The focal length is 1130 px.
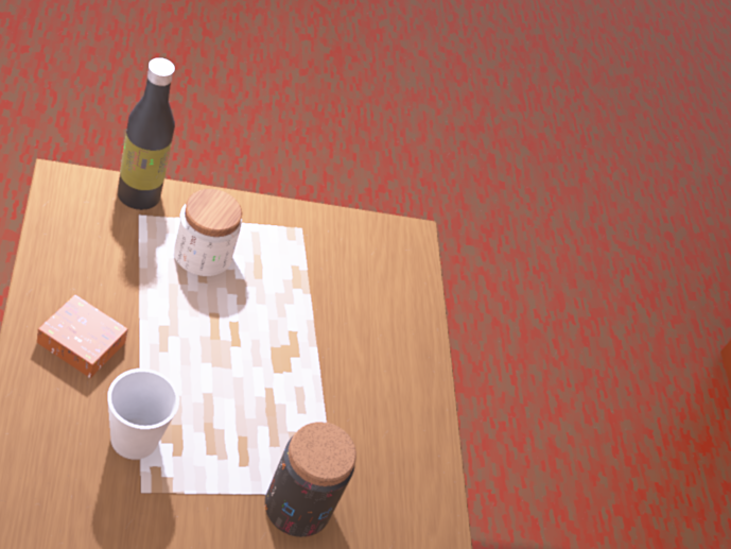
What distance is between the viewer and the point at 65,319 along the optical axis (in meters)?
1.366

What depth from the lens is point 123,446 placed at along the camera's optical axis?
128.1cm

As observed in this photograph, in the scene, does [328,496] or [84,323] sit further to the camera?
[84,323]

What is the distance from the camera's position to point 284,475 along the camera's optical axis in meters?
1.230

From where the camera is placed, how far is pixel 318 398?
1.427 metres

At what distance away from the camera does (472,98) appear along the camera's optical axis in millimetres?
2932

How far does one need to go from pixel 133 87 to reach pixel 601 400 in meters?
1.267

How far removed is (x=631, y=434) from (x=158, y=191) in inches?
49.40

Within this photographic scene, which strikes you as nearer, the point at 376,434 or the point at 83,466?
the point at 83,466

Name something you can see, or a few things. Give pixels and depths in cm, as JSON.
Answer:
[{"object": "box", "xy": [82, 336], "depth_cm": 135.8}, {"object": "bottle", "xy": [148, 141], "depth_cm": 144.9}, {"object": "jar", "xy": [208, 233], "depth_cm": 143.5}]

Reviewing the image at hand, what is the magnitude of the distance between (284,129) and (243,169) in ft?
0.595

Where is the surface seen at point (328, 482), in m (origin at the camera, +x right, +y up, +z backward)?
(-0.039, -0.221, -1.208)

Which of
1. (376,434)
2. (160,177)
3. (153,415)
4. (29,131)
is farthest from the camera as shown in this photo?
(29,131)

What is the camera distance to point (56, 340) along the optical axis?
1.344 m

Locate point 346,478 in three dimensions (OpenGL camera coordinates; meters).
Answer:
(-0.021, -0.220, -1.230)

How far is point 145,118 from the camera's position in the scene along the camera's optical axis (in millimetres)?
1431

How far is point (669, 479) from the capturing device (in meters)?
2.315

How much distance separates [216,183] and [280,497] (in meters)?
1.341
